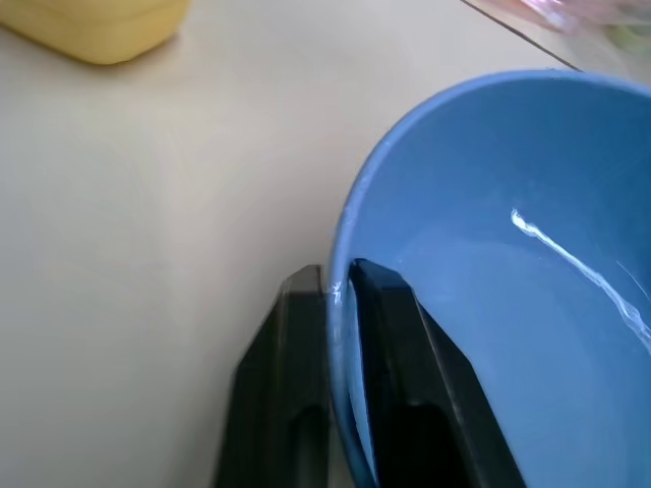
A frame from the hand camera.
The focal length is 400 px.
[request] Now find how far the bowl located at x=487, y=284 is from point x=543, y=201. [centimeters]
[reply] That's roughly 3.7cm.
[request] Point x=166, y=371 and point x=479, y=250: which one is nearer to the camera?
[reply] It looks like point x=166, y=371 is nearer.
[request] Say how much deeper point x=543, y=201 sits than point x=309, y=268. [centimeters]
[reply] Point x=543, y=201 sits 5.9cm further back.
